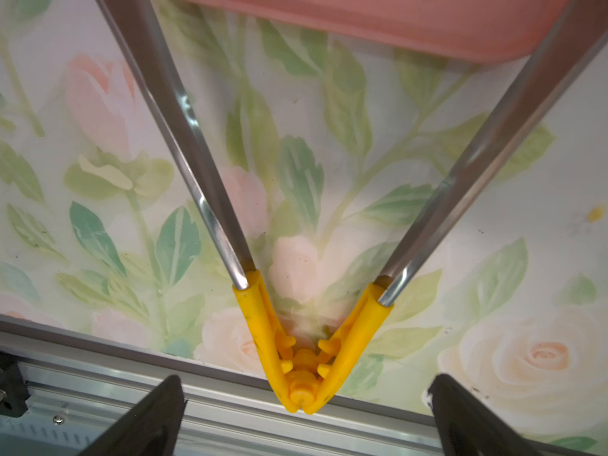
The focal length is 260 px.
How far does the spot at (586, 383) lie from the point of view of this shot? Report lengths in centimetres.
around 17.1 centimetres
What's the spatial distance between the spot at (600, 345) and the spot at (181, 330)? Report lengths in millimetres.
around 281 millimetres
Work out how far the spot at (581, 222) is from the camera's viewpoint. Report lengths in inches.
around 5.2 inches
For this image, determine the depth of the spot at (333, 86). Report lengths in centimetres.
around 11.7 centimetres
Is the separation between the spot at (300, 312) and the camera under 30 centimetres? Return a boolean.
true
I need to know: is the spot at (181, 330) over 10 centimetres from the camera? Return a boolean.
true
